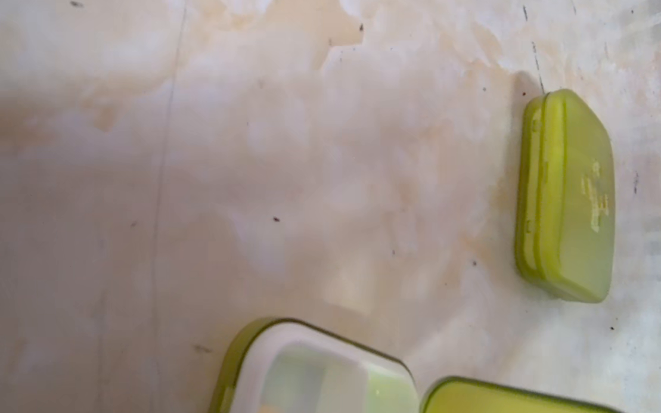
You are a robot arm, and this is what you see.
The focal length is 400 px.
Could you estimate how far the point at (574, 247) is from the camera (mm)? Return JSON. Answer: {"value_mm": 207}
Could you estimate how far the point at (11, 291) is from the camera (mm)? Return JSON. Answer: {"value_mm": 72}
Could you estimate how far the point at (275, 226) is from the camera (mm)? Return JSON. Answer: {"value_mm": 116}
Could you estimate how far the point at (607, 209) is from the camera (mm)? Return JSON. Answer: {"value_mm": 233}
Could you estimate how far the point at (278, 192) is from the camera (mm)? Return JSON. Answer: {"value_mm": 118}
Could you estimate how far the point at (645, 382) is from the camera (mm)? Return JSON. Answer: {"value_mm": 327}
